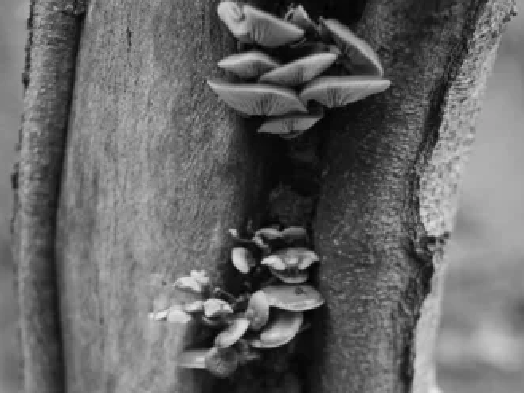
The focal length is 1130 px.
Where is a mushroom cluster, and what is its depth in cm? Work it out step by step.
Location: (293, 67)
Endpoints: (220, 61), (389, 81)
Apparent size = sqrt((389 - 220)^2 + (81 - 61)^2) = 170 px
Actual size ≈ 8.9 cm
Distance = focal length * actual size / apparent size = 1130 * 8.9 / 170 = 59.2 cm
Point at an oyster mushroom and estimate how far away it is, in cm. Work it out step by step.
Location: (257, 99)
Endpoints: (209, 86), (306, 107)
Apparent size = sqrt((306 - 209)^2 + (107 - 86)^2) = 99 px
Actual size ≈ 5.2 cm
Distance = focal length * actual size / apparent size = 1130 * 5.2 / 99 = 59.4 cm
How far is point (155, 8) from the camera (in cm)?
63.3
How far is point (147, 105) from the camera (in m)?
0.657
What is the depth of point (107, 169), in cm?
68.9
